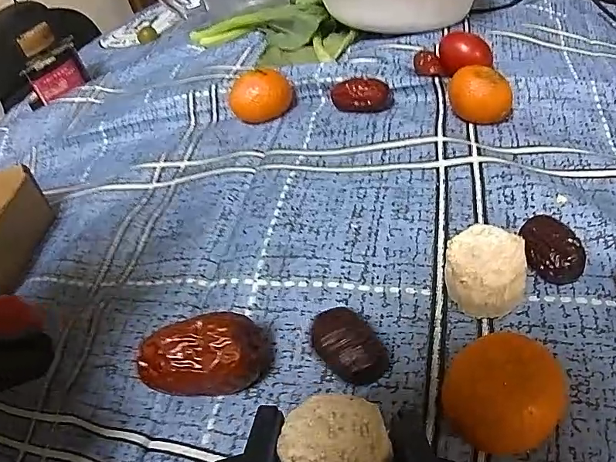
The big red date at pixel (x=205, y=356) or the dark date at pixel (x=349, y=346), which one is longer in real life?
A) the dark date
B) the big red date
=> B
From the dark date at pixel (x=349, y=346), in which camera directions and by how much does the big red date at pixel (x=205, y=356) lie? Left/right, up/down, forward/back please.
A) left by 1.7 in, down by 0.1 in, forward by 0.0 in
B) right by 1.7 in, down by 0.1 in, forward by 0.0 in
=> A
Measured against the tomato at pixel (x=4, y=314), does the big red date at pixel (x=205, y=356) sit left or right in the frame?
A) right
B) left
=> A
